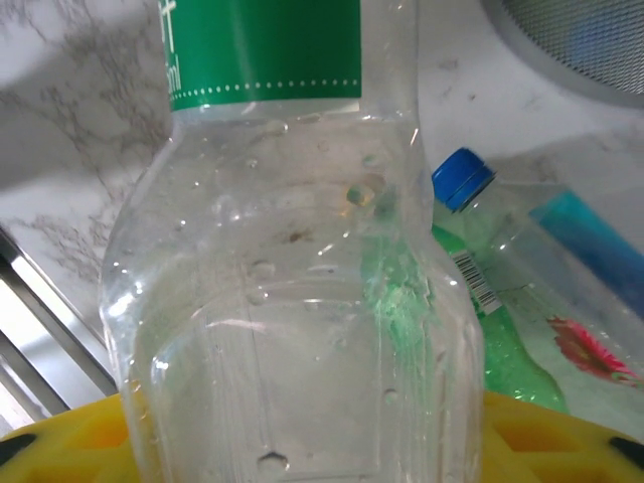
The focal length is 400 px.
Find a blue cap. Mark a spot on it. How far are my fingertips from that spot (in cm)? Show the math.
Where the fingertips would meet: pixel (324, 397), depth ≈ 9.3 cm
Blue cap: pixel (464, 175), depth ≈ 20.1 cm
Forward = object depth - fingertip depth = 20.1 - 9.3 = 10.8 cm
Right of the fingertips ≈ 7.2 cm
Down from the fingertips ≈ -7.1 cm
Distance = √(forward² + right² + down²) = √(10.8² + 7.2² + (-7.1)²) = 14.8 cm
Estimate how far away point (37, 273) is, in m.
0.245
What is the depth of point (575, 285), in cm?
22.9
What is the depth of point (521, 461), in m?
0.057
